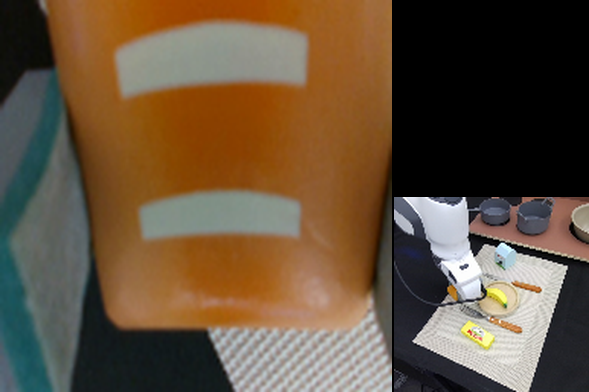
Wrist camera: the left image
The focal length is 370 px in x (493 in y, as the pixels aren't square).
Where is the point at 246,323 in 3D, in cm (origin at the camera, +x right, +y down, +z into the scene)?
(0.9, 1.6, 6.5)

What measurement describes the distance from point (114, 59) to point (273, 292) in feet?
0.126

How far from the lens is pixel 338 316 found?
0.067 m

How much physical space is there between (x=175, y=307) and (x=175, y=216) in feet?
0.043

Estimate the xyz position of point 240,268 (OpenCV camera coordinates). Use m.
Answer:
(0.008, 0.009, 0.063)

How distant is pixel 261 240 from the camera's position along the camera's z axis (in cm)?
6.2

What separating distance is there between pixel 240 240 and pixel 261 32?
0.025 meters

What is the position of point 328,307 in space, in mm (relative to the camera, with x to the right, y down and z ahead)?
(23, 14, 66)

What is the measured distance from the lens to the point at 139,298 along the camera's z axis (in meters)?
0.066

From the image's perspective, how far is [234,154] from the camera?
0.186ft

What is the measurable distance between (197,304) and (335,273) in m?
0.024

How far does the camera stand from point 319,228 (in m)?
0.062

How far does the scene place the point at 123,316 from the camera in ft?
0.224

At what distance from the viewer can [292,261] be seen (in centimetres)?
6.3

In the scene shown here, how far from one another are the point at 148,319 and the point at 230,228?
20 millimetres

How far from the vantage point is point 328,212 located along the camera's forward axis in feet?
0.200

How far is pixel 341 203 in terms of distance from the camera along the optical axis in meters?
0.061

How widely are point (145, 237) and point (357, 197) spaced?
35 mm
